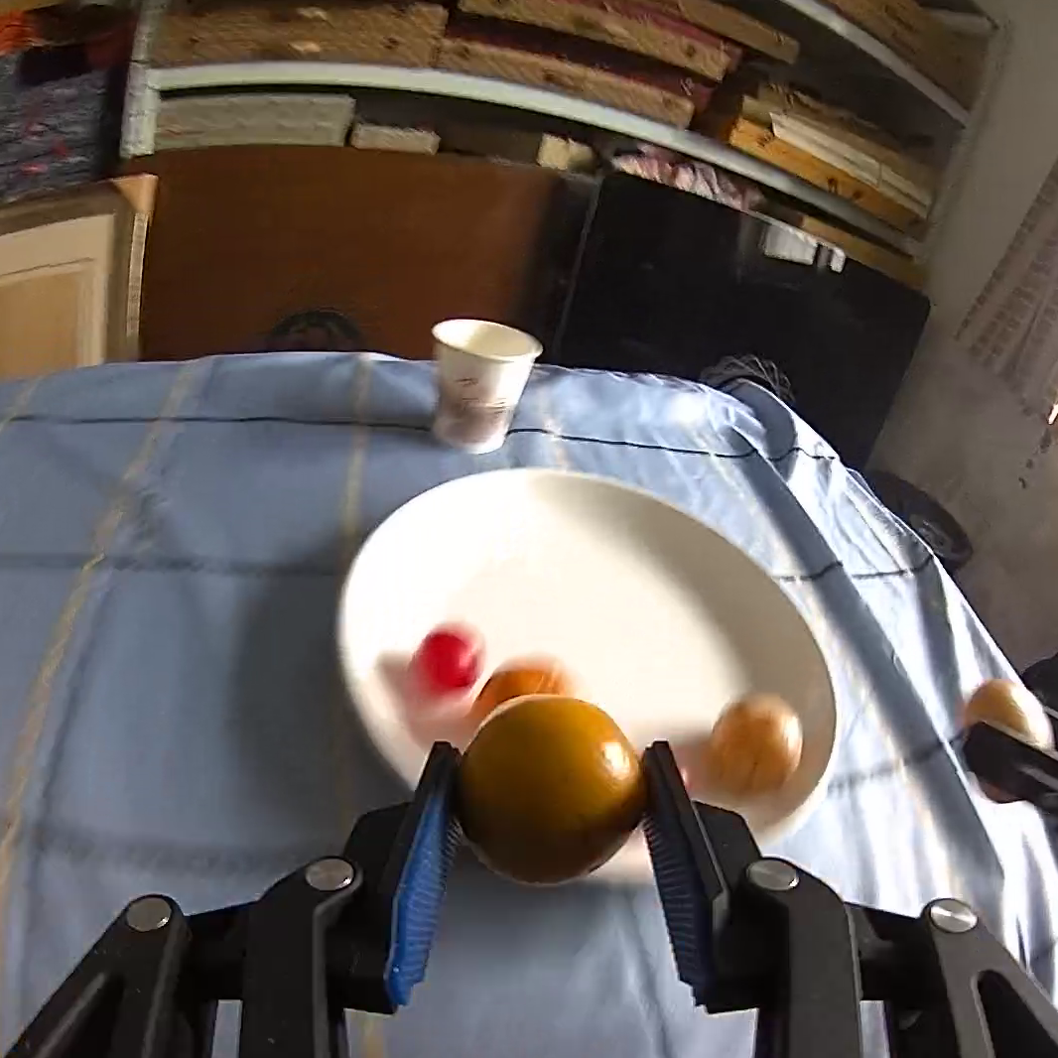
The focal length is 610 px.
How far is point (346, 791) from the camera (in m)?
0.237
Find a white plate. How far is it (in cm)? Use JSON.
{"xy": [588, 572], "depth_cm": 36.6}
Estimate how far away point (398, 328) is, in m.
1.126
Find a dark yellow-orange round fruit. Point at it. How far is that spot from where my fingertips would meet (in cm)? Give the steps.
Where the fingertips would meet: at (547, 770), depth ≈ 13.1 cm
Dark yellow-orange round fruit: at (549, 773), depth ≈ 10.7 cm
Ahead = object depth − fingertip depth = 10.7 − 13.1 = -2.4 cm
Right of the fingertips ≈ 0.0 cm
Down from the fingertips ≈ -0.6 cm
Total distance = √(ahead² + right² + down²) = √((-2.4)² + 0.0² + (-0.6)²) = 2.5 cm
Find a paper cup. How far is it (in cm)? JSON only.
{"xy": [483, 361], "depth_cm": 38.2}
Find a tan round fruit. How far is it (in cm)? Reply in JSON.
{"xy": [753, 751], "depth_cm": 26.1}
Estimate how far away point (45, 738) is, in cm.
20.2
